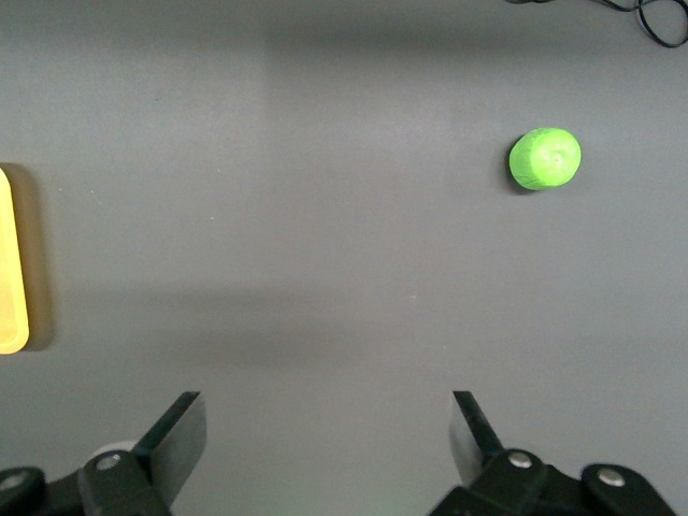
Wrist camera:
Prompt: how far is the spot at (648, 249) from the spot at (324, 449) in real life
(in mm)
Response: 537 millimetres

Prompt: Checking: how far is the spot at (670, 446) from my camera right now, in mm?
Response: Approximately 611 millimetres.

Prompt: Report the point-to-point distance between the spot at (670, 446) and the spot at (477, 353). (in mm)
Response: I get 328 millimetres.

